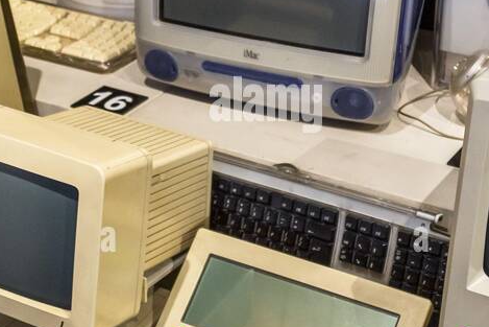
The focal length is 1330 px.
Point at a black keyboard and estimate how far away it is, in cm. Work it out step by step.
Location: (334, 237)
Opposite edges: (212, 196), (442, 276)
Size in the image = √((442 - 212)² + (276 - 196)²) = 244 px
True size ≈ 24.7 cm
Distance = focal length × true size / size in the image = 1330 × 24.7 / 244 = 134.6 cm
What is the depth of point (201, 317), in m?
1.31
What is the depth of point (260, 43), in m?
1.50
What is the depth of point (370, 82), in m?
1.45
